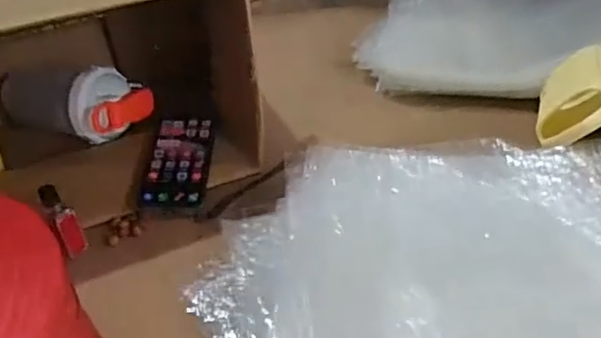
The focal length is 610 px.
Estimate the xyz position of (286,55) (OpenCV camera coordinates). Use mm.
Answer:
(-20, -163, 878)

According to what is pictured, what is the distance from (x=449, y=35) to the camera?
0.836 meters

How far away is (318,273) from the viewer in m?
0.527

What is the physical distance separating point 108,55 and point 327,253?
1.696ft

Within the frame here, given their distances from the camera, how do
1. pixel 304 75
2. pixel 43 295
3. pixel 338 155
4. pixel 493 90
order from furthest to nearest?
pixel 304 75 > pixel 493 90 > pixel 338 155 > pixel 43 295

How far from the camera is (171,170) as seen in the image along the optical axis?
0.712 m

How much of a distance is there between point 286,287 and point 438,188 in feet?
0.637

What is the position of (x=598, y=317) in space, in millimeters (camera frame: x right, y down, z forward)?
(234, 117, 480)

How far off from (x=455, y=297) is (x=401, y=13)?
54.2cm

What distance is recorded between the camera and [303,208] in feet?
1.946

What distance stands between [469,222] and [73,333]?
35.7 cm

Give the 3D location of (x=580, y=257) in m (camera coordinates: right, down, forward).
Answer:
(0.242, 0.076, 0.529)

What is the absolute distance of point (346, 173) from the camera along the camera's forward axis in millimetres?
641

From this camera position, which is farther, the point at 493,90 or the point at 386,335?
the point at 493,90

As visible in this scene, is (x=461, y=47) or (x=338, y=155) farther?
(x=461, y=47)

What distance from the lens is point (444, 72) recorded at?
79.2cm

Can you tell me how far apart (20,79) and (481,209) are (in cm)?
62.6

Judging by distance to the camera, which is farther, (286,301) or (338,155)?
(338,155)

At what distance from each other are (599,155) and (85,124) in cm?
57.4

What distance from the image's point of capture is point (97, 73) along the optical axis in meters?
0.750

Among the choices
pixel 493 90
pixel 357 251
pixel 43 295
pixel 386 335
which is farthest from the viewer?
pixel 493 90

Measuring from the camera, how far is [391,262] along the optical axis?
1.775ft

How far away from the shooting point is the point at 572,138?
2.156 ft
